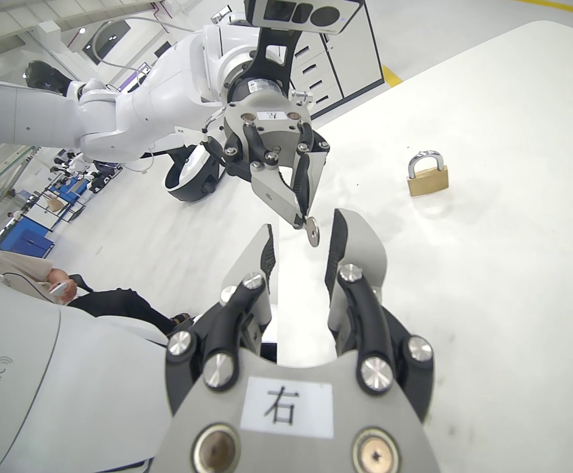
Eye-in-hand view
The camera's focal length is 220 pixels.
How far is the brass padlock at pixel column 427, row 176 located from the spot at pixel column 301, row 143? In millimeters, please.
172 millimeters.
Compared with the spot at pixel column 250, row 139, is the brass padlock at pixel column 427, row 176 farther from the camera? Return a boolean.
True
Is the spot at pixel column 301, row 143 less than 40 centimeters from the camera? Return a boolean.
True
